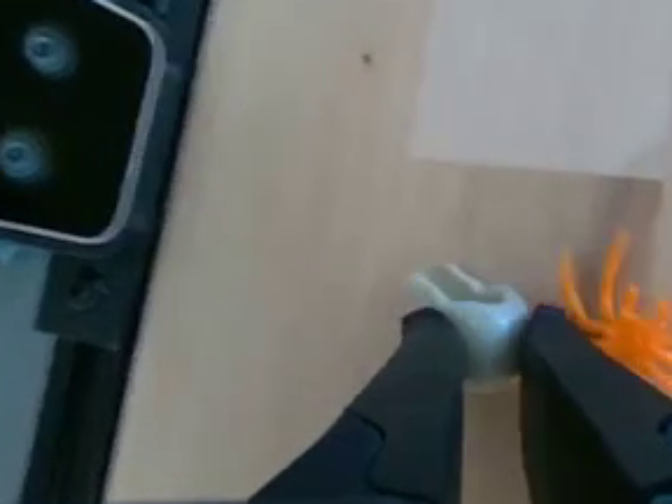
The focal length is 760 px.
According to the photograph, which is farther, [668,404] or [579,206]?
[579,206]

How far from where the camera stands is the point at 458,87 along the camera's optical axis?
12.7 cm

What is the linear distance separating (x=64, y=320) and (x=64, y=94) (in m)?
0.050

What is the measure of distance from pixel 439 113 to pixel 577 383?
2.43 inches

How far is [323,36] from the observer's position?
14.3cm

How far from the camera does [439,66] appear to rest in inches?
5.09

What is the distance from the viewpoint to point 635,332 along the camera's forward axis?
0.102 meters

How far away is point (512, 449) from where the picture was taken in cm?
11.3

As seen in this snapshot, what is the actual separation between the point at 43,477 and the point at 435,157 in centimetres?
10.3

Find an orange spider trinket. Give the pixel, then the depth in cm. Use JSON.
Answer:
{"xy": [654, 323], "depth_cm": 10.3}

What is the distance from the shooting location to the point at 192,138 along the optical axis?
0.156 m

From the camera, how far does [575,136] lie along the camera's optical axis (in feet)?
0.378

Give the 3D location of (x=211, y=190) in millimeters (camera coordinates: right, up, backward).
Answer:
(-24, 12, -151)

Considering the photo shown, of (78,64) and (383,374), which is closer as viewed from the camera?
(383,374)

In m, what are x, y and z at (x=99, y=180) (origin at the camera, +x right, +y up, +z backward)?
(-0.041, 0.013, -0.139)

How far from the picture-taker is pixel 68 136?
0.439 ft

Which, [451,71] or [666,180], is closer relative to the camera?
[666,180]

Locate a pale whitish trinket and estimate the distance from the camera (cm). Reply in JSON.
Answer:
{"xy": [470, 316], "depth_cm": 10.4}
